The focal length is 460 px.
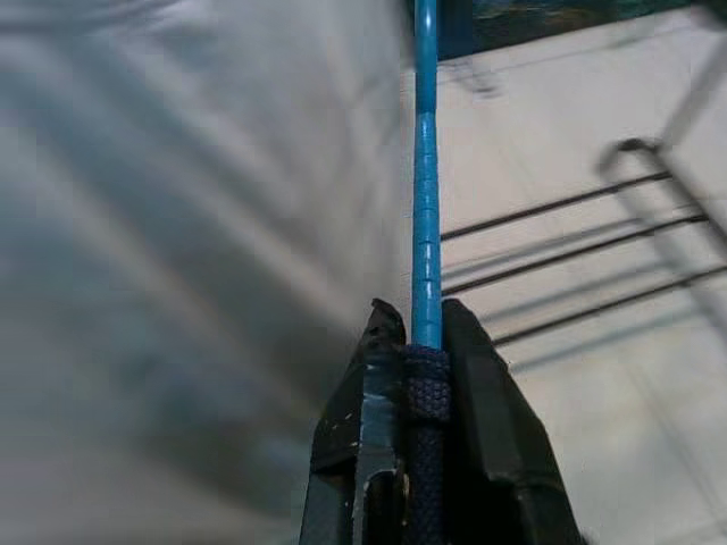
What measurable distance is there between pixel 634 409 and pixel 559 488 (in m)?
0.822

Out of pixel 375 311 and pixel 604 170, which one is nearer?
pixel 375 311

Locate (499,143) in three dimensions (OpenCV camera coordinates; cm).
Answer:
(28.0, -27.7, 98.0)

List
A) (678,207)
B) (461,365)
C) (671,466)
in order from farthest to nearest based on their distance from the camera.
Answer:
(678,207)
(671,466)
(461,365)

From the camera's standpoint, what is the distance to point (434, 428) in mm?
71

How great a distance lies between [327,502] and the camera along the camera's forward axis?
62 mm

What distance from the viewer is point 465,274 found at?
2.809 ft

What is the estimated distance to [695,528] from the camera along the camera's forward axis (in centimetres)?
67.3

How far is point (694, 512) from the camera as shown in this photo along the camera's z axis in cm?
68.1

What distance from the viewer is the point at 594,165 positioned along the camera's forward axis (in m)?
0.940

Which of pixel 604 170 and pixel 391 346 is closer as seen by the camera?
pixel 391 346

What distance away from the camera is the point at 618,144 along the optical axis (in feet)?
3.121

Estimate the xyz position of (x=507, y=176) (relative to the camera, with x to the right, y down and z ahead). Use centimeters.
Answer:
(28.6, -19.9, 94.2)

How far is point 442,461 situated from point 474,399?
0.034ft

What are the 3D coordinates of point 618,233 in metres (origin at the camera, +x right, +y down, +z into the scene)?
(0.477, -0.077, 0.874)

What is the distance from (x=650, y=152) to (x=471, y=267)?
0.432 meters

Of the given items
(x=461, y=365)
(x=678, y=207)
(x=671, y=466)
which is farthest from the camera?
(x=678, y=207)

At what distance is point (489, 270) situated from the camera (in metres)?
0.857

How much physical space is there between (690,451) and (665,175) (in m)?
0.506

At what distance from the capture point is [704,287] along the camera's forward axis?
2.725 feet

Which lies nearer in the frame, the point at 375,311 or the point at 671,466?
the point at 375,311

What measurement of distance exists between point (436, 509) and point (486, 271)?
818 mm

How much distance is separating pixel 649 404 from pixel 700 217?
375 mm
